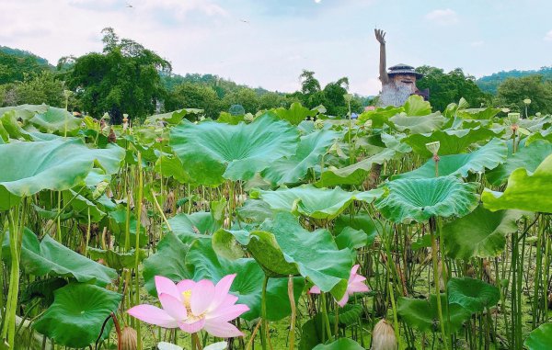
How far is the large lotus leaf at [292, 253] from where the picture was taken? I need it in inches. 102.0 inches
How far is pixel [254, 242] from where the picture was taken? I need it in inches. 100.9 inches
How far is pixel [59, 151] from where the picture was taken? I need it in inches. 103.5 inches
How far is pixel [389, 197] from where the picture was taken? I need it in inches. 104.6 inches
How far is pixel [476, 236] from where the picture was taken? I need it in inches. 106.5 inches
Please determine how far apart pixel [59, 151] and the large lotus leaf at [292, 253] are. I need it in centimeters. 81.5 centimeters
